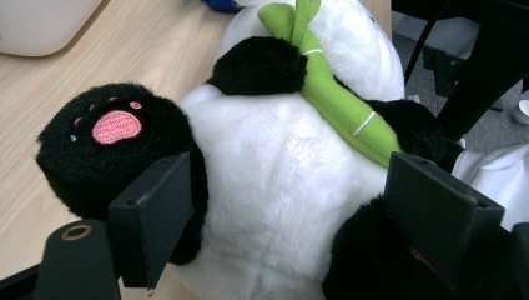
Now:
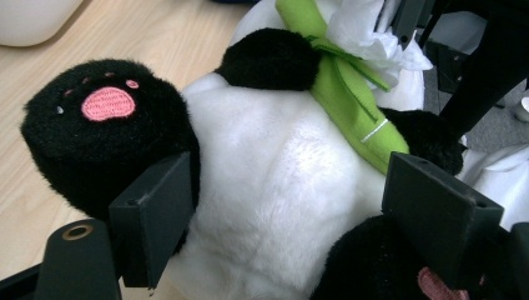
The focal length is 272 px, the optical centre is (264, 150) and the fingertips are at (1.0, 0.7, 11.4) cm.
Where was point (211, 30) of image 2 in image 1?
[215, 37]
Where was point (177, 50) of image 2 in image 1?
[183, 57]
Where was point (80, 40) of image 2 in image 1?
[90, 50]
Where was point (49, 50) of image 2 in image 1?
[61, 59]
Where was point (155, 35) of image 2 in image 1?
[161, 44]
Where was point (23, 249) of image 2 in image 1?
[40, 247]
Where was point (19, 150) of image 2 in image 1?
[27, 163]
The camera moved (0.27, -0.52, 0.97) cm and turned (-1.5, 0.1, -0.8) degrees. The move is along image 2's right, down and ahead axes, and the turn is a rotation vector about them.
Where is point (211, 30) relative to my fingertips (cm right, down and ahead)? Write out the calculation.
In image 1: (215, 37)
Lens distortion: small
With the camera's turn undone = (215, 37) rotated by (1.5, -0.1, 0.8) degrees = (216, 28)
Disparity in x = 216 - 211 = 5 px, too small to triangulate
Depth by eye ≈ 27.8 cm
Right of the camera = (x - centre x) * depth / focal length = (211 - 264) * 27.8 / 272 = -5.4 cm
Down from the camera = (y - centre y) * depth / focal length = (30 - 150) * 27.8 / 272 = -12.3 cm
From the fingertips = (right, down, depth) - fingertips = (-5.4, -12.3, 27.8) - (1.0, 0.7, 11.4) = (-6.4, -13.0, 16.4) cm
If I closed now, would that point be between the fingertips? no
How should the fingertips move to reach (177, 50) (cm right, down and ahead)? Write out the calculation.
In image 1: (183, 57)
Lens distortion: small
With the camera's turn undone = (183, 57) rotated by (1.5, -0.1, 0.8) degrees = (183, 48)
Disparity in x = 183 - 177 = 6 px, too small to triangulate
Depth by eye ≈ 26.0 cm
Right of the camera = (x - centre x) * depth / focal length = (177 - 264) * 26.0 / 272 = -8.3 cm
Down from the camera = (y - centre y) * depth / focal length = (50 - 150) * 26.0 / 272 = -9.6 cm
From the fingertips = (right, down, depth) - fingertips = (-8.3, -9.6, 26.0) - (1.0, 0.7, 11.4) = (-9.3, -10.3, 14.6) cm
If I closed now, would that point be between the fingertips? no
